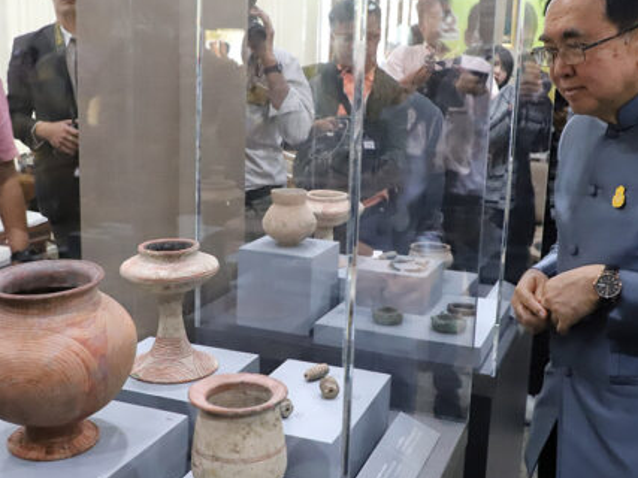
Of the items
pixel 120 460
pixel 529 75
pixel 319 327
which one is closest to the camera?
pixel 120 460

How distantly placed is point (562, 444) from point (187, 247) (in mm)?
834

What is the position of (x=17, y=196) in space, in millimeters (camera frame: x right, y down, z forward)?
(-731, -104, 1790)

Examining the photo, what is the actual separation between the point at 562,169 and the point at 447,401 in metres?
0.59

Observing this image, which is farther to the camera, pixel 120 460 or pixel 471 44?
pixel 471 44

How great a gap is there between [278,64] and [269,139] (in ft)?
0.59

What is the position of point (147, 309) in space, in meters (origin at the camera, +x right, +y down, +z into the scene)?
(-0.43, 0.18, 1.83)

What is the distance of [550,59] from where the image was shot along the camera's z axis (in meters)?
1.31

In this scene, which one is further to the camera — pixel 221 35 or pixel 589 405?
pixel 221 35

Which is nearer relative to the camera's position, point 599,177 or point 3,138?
point 599,177

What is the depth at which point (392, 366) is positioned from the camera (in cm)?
160

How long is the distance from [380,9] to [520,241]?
5.08ft

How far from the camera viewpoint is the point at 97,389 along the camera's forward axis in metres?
1.08

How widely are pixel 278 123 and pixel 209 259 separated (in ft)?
1.26

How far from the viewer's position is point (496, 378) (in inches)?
66.8

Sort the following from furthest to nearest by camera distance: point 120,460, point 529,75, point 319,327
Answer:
point 529,75 → point 319,327 → point 120,460

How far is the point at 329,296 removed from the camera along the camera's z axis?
5.28ft

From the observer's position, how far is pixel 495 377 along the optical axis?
5.52ft

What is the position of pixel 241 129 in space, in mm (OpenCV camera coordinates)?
(-197, -280, 1858)

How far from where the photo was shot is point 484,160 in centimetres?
192

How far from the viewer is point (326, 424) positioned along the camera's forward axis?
4.23 feet

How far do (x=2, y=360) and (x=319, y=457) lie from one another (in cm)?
52

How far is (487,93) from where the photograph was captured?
1.92 m
